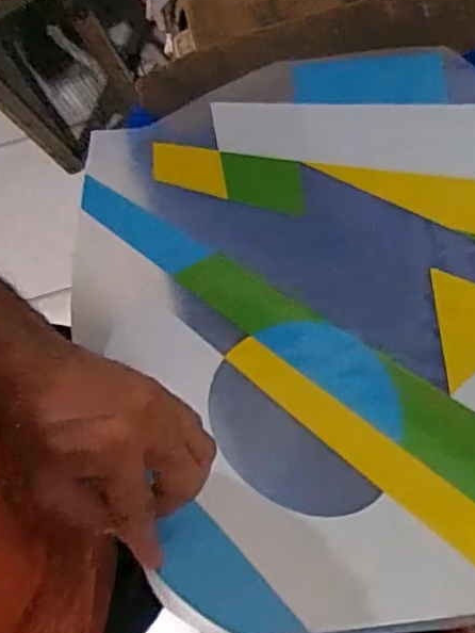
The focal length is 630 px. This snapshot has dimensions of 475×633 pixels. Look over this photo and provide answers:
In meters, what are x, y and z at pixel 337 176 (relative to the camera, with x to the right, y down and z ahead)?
(0.098, -0.138, 0.593)

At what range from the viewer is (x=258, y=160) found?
60.8cm

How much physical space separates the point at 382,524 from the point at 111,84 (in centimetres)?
131.1

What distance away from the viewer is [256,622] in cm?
41.9

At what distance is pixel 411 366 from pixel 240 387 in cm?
15.0

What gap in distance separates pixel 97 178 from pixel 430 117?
337 mm

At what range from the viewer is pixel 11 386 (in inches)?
14.81

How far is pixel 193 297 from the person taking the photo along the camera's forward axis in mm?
569

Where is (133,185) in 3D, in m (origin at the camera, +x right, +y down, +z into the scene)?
(-0.098, -0.131, 0.622)

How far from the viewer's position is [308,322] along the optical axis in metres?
0.57

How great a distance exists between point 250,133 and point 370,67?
0.14 meters

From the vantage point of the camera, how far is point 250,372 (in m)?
0.54

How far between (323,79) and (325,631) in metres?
0.47

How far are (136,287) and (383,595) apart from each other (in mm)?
299

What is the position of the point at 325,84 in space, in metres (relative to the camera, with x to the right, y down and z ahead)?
(0.089, -0.237, 0.604)

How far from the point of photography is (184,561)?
16.66 inches

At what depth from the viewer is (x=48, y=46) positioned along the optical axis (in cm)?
144.5

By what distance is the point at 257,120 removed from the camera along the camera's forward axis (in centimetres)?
62.1
